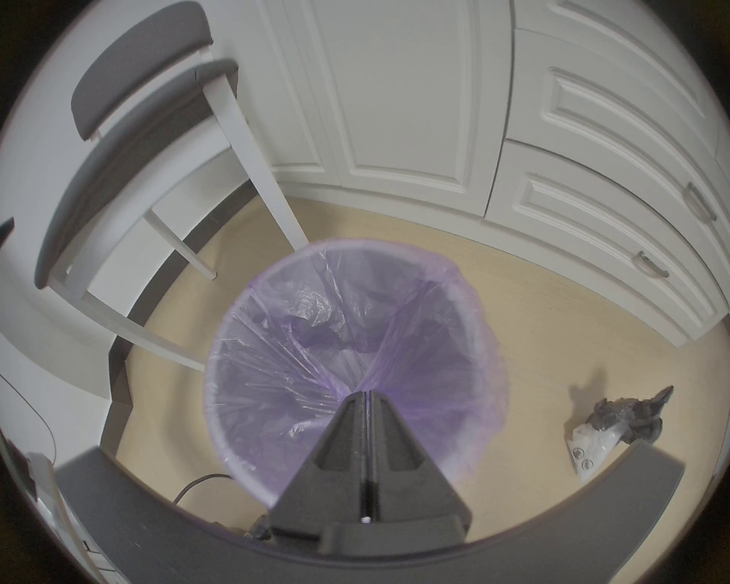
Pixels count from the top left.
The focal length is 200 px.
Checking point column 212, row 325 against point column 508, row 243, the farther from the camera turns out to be point column 212, row 325.
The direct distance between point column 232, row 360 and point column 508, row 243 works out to 555 millimetres.
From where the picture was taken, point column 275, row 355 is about 178 millimetres away.
